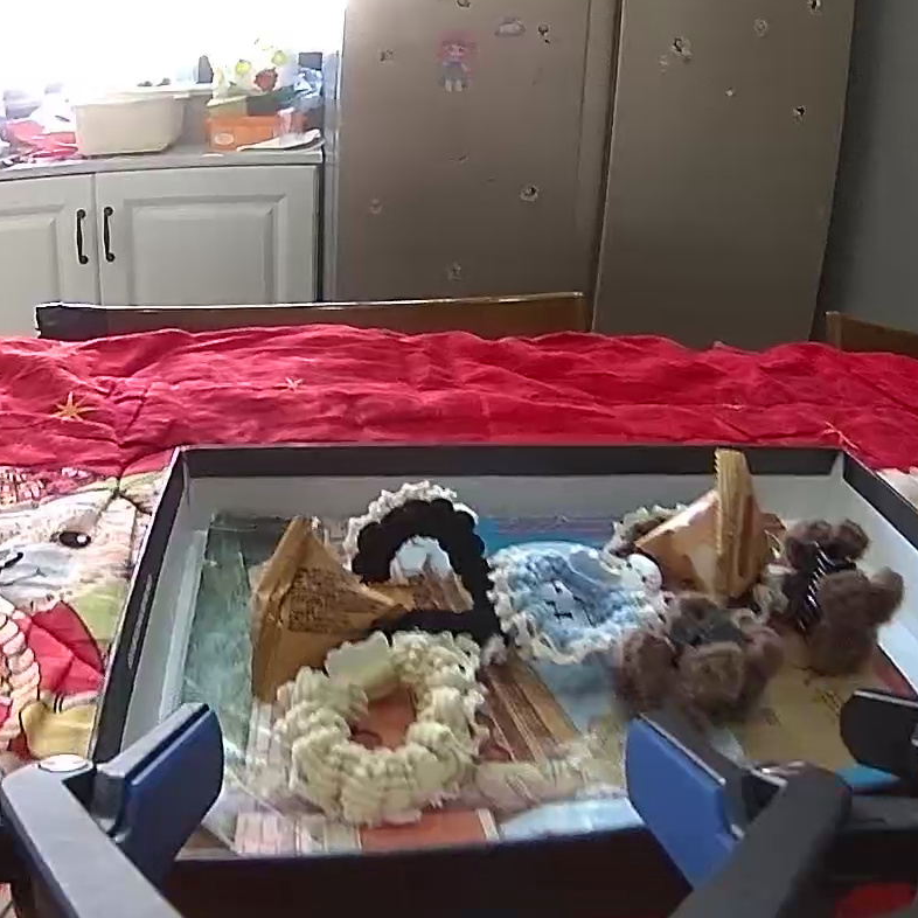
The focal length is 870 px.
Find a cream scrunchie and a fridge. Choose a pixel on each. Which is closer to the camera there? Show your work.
Cream scrunchie: at (355, 783), depth ≈ 22.3 cm
Fridge: at (602, 8), depth ≈ 122.5 cm
Comparison: 22.3 < 122.5
Closer to the camera: cream scrunchie
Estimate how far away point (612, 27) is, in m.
1.24
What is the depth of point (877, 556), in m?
0.37
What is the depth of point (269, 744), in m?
0.26
